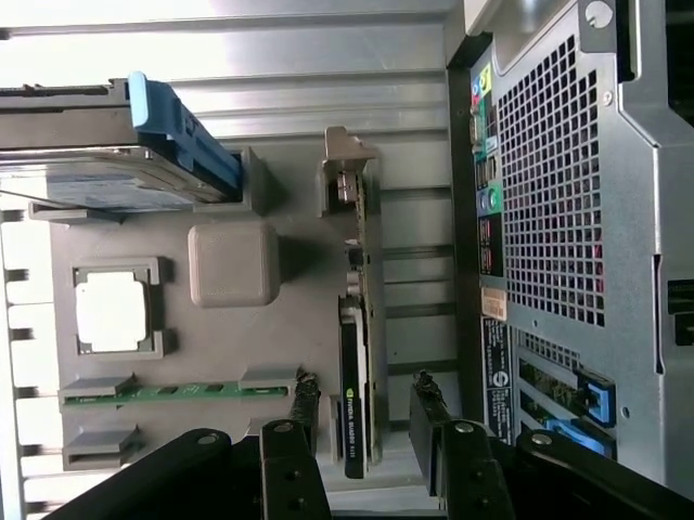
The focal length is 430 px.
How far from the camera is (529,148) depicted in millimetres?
203

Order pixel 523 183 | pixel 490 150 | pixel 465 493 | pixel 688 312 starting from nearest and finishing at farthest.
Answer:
pixel 465 493
pixel 688 312
pixel 523 183
pixel 490 150

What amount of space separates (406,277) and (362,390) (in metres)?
0.10

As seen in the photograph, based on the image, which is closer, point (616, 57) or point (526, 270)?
point (616, 57)

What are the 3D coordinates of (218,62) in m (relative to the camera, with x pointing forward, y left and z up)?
(0.284, 0.086, 0.136)

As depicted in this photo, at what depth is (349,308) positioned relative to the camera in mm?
215

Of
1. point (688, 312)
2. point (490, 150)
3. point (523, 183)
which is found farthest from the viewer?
point (490, 150)

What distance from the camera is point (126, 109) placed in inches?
5.16

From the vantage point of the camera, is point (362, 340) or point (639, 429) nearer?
point (639, 429)

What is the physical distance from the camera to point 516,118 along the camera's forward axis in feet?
0.70

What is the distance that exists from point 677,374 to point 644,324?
0.053 feet

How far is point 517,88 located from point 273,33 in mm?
168

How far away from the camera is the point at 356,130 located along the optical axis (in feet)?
0.95

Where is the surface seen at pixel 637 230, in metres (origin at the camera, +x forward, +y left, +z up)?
(0.132, -0.091, 0.011)

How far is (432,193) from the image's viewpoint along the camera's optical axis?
0.955 feet

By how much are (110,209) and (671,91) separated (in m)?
0.36

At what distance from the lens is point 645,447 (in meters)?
0.13

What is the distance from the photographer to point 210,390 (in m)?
0.27

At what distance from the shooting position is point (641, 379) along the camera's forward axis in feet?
0.44

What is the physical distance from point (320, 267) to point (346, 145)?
134mm

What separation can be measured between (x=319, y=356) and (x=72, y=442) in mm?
164

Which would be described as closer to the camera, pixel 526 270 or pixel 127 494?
pixel 127 494

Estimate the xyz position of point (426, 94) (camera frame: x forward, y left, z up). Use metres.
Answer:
(0.289, -0.055, 0.116)
